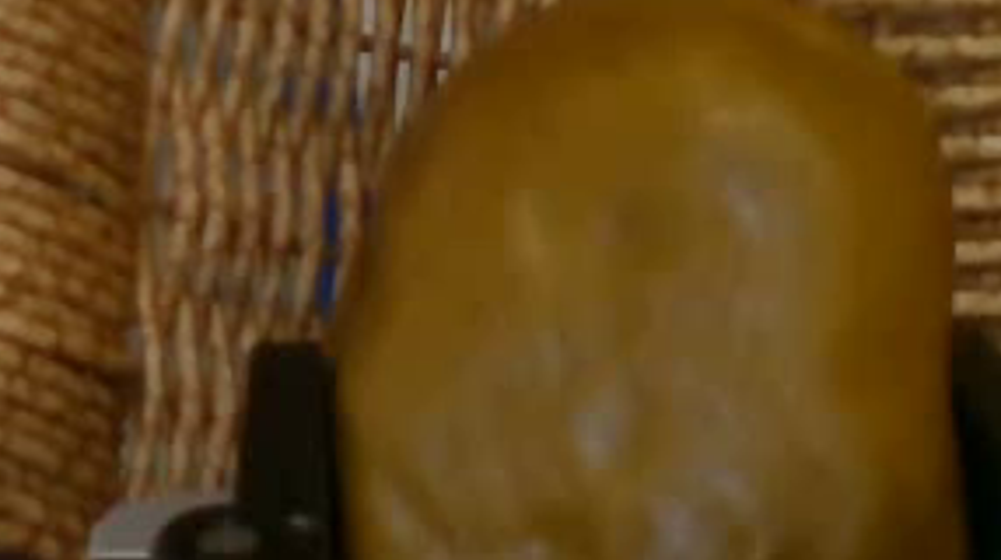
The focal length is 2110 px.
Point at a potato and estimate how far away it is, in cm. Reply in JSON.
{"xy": [663, 379], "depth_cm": 15.8}
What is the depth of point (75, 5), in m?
0.206
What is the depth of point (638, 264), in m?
0.161
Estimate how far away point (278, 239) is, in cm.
22.1
